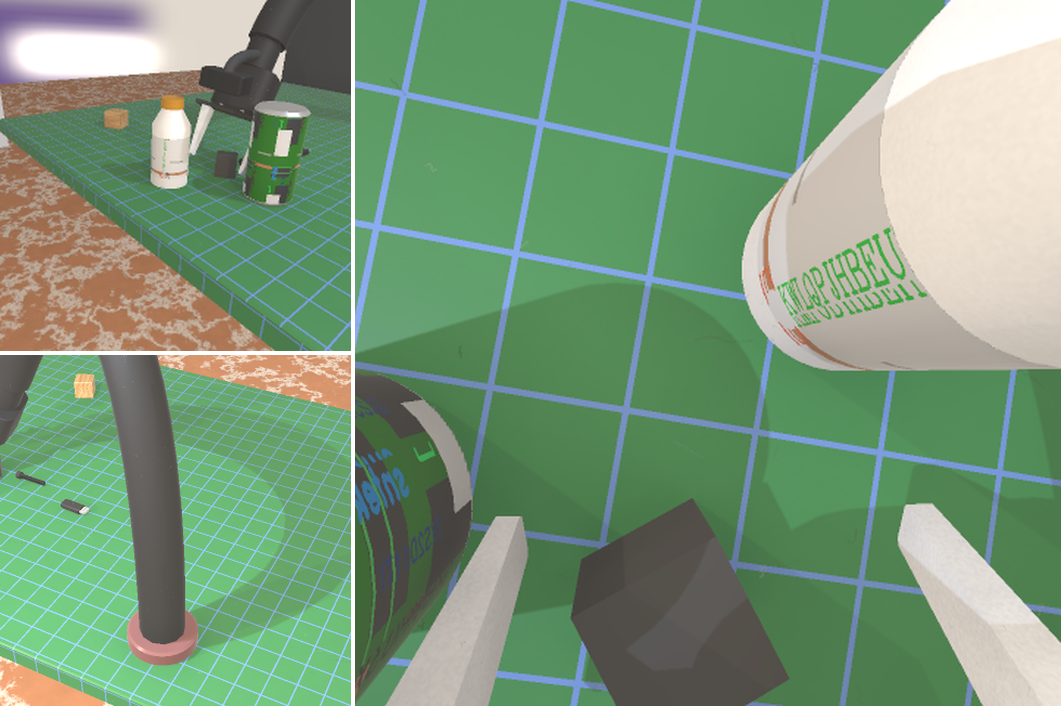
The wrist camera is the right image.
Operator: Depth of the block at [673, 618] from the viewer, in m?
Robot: 0.099 meters
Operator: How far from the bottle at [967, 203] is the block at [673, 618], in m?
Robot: 0.086 meters
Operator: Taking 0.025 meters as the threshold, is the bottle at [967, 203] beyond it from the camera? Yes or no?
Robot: yes
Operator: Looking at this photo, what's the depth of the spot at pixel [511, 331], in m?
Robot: 0.126 meters
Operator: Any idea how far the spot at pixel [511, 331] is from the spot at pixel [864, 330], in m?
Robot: 0.083 meters
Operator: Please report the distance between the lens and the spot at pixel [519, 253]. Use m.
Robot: 0.127 meters
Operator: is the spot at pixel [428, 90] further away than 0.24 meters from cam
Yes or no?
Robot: no
